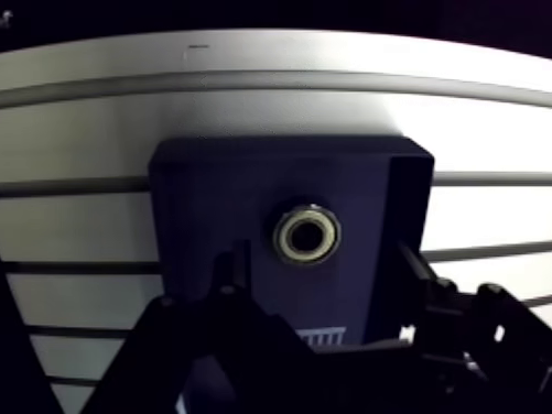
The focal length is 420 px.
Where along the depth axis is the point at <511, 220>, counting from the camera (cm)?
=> 23.8
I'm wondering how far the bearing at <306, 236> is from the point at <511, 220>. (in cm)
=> 13.7
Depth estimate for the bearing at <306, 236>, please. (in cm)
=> 21.1
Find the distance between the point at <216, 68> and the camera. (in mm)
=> 183
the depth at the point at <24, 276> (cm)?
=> 21.9
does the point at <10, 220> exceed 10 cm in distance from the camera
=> Yes.
